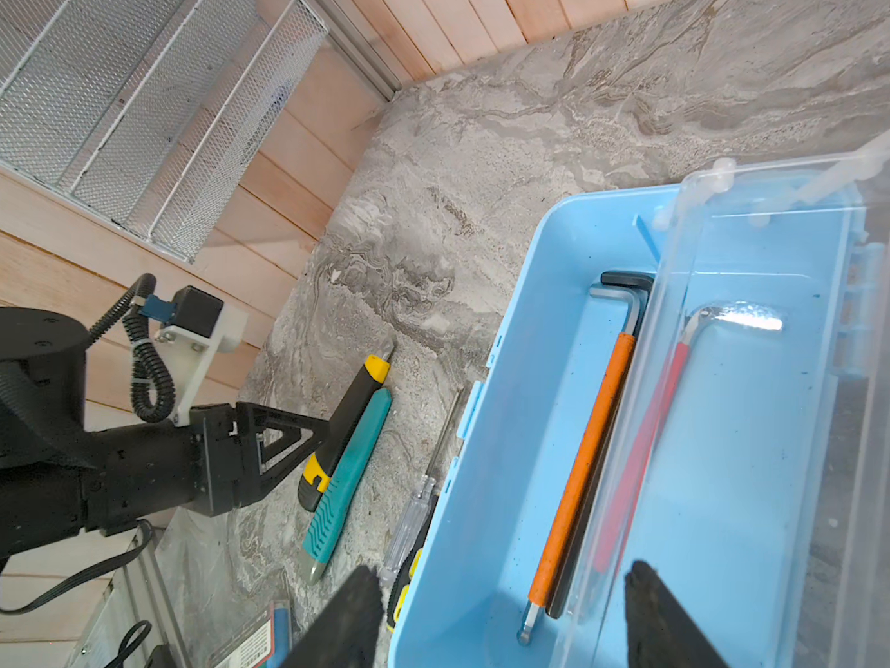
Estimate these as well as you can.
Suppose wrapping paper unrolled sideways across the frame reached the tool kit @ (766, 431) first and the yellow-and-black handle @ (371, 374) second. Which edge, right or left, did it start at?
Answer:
right
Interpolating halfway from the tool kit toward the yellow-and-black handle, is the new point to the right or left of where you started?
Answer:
left
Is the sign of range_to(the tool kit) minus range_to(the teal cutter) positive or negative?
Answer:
negative
